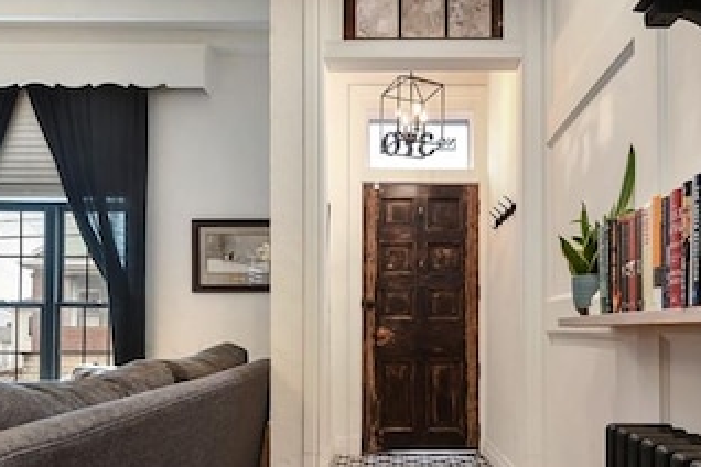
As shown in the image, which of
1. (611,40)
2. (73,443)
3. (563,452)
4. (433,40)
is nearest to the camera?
(73,443)

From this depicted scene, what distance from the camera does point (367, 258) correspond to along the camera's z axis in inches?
209

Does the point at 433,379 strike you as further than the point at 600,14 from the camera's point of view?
Yes

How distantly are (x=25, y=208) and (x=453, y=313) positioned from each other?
3.36 metres

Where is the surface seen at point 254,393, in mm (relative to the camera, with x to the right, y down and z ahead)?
(-433, 740, 3039)

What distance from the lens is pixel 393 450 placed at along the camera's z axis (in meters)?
5.13

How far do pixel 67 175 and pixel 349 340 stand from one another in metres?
2.36

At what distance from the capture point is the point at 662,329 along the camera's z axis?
169 centimetres

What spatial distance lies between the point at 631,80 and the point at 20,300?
185 inches

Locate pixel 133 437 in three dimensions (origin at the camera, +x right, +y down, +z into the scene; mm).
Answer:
(-507, 483, 1563)

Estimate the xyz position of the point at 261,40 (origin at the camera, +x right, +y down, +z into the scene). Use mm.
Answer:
(-631, -1379, 5112)

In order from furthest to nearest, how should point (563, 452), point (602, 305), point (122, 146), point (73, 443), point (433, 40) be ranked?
point (122, 146) > point (433, 40) > point (563, 452) > point (602, 305) > point (73, 443)

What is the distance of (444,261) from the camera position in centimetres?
529

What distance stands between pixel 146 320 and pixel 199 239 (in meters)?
0.70

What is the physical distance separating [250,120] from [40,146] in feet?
5.01

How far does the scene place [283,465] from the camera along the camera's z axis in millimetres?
3230

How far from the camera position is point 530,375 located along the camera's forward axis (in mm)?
3135

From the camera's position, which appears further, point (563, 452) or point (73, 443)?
point (563, 452)

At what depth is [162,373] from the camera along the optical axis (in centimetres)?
233

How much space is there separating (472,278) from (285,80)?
252cm

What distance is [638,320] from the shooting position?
1.44 metres

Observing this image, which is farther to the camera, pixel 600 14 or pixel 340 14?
pixel 340 14

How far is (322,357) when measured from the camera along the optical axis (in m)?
3.32
